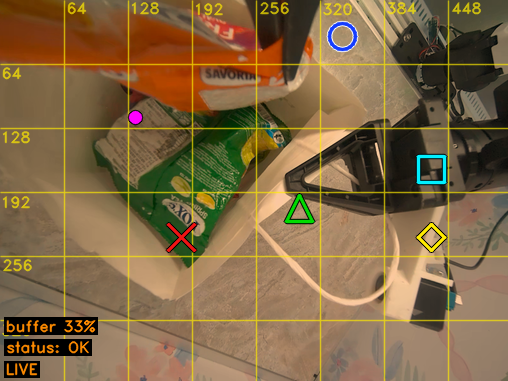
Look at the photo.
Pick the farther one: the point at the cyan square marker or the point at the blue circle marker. The point at the blue circle marker.
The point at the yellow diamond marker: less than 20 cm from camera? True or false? True.
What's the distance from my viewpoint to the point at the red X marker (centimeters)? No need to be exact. ~18 cm.
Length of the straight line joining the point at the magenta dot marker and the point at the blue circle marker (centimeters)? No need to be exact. ~40 cm.
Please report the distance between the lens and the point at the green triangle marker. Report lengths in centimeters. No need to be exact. ~45 cm.
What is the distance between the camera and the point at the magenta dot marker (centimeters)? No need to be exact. ~20 cm.
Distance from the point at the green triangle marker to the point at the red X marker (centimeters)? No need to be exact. ~32 cm.
